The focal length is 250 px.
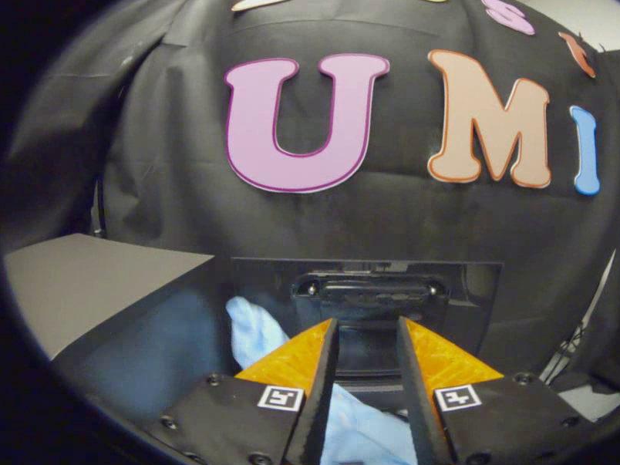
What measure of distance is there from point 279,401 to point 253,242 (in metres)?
0.41

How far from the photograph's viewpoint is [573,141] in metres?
0.31

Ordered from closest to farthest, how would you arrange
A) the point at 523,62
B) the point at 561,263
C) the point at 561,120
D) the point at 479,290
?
the point at 479,290, the point at 523,62, the point at 561,120, the point at 561,263

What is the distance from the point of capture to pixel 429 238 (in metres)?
0.41

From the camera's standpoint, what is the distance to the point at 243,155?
1.401 ft

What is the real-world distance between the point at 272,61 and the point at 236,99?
0.349ft

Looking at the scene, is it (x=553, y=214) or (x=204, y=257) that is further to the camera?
(x=553, y=214)

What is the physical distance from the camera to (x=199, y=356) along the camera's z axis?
235 mm

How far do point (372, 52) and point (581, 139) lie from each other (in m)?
0.58

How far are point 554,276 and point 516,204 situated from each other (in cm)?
28.5

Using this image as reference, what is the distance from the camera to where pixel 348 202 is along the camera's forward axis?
41.3 centimetres

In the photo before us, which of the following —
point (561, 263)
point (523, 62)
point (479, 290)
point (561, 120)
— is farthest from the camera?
point (561, 263)

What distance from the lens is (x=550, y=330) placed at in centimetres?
44.7

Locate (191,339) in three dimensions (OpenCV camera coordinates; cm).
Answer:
(-13.6, 12.9, 22.9)

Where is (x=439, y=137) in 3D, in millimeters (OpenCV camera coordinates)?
(206, -182, 349)

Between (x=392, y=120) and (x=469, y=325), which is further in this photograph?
(x=392, y=120)

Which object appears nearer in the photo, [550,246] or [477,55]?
[477,55]

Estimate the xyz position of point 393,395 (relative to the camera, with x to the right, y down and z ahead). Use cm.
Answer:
(9.8, 26.9, 27.5)

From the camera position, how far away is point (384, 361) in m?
0.31

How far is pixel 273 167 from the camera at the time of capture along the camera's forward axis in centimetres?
42.2

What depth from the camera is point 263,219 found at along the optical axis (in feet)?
1.48

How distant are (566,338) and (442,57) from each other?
1.09 m

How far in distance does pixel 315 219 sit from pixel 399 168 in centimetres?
17.3
